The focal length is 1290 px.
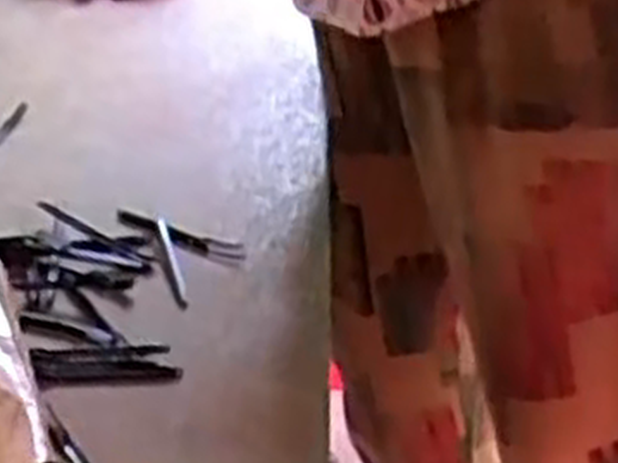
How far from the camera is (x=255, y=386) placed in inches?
26.12

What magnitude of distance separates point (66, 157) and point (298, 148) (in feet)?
0.509

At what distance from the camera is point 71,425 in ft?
2.115

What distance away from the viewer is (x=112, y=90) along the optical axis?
915mm

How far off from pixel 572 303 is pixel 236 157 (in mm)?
233

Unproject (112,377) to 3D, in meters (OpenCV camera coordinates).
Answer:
(-0.103, 0.077, 0.672)

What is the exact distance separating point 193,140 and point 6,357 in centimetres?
24.3

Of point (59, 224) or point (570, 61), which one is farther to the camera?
point (59, 224)

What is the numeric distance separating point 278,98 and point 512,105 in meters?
0.235

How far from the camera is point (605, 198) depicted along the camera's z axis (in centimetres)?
68.7

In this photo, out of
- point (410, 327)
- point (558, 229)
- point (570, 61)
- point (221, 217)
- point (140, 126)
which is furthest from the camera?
point (410, 327)

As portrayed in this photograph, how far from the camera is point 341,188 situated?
2.893 ft

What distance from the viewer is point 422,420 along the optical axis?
1038mm

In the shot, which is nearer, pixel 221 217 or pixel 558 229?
pixel 558 229

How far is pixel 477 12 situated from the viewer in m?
0.681

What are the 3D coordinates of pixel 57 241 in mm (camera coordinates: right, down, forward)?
(-150, 6, 763)

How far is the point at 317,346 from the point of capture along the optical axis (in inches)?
27.60

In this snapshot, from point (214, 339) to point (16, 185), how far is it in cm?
21.1

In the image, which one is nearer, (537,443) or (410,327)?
(537,443)

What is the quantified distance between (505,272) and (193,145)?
0.725 feet

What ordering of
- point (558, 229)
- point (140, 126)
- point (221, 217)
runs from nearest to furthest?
point (558, 229) < point (221, 217) < point (140, 126)

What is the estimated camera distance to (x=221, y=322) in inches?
27.98

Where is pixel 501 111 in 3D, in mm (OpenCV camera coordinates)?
(101, -63, 689)
